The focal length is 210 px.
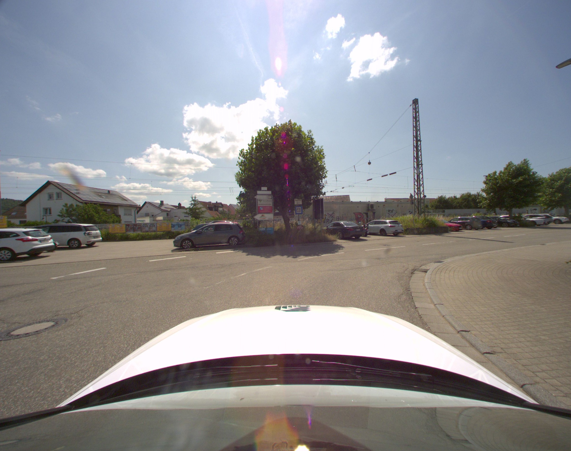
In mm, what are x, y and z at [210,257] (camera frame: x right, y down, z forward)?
(-3671, 1512, 9966)

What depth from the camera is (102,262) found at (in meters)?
9.12

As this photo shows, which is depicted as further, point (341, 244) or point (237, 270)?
point (341, 244)

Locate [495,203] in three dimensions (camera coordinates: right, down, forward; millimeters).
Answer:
(27695, -2701, 28740)

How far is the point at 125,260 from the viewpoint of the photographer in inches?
380

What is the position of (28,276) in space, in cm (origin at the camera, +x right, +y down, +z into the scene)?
(-869, 171, 712)

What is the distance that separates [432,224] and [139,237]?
1079 inches

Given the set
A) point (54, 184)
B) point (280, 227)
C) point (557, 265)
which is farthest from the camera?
point (54, 184)

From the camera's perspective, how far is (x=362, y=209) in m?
25.1

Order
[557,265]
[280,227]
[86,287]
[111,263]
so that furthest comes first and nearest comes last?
[280,227] → [111,263] → [557,265] → [86,287]

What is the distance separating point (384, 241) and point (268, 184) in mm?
8847

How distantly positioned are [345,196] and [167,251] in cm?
6080

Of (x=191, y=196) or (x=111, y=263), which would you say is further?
(x=191, y=196)

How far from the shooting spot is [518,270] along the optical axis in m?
5.92

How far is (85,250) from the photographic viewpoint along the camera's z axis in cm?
1283

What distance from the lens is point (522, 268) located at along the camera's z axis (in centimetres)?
608

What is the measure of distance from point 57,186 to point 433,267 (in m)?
56.1

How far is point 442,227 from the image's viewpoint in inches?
801

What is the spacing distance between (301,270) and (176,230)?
18597 millimetres

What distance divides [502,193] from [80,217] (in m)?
61.5

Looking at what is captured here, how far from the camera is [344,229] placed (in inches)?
650

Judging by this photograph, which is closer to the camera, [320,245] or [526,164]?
[320,245]

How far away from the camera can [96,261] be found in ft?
31.1
